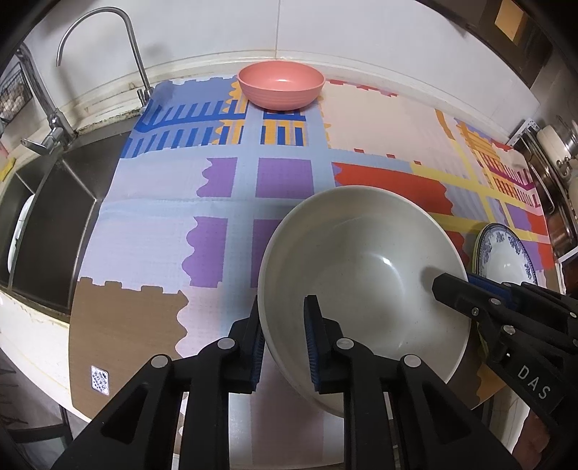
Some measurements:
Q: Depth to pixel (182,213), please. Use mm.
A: I'd estimate 208 mm.
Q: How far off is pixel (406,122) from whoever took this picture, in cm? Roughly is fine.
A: Maybe 31 cm.
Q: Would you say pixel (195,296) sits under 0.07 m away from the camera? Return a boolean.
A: False
